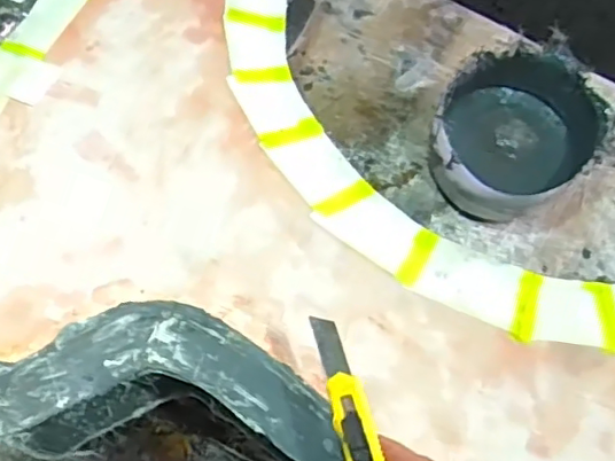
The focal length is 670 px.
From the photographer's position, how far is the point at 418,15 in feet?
3.013

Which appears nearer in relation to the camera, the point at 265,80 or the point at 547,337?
the point at 547,337

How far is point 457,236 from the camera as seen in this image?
0.790m

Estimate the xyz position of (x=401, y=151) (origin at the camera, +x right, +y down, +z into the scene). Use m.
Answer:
(0.112, -0.095, 0.836)

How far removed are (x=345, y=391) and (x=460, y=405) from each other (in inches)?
4.66

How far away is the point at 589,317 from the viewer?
56.3cm

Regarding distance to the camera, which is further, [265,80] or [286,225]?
[265,80]

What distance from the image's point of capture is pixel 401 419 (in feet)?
1.722

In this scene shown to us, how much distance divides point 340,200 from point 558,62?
32.2 centimetres

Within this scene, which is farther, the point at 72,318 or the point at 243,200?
the point at 243,200

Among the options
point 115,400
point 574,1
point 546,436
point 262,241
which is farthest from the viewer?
point 574,1

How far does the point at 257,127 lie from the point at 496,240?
328mm

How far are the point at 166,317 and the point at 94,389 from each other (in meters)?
0.081

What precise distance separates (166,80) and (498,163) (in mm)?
406

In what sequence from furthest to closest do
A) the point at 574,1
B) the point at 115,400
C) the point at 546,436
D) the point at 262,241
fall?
the point at 574,1, the point at 115,400, the point at 262,241, the point at 546,436

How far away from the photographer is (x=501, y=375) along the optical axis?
1.753 feet

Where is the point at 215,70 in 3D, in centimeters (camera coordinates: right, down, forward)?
(-9.0, -15.3, 64.5)

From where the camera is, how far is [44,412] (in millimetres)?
504

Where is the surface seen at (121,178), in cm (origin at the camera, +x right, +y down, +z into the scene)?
(-16.6, -4.6, 58.5)

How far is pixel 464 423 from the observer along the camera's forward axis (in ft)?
1.704

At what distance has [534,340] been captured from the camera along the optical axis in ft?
1.812

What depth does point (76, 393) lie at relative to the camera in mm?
513

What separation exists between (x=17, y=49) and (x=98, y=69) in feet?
0.276
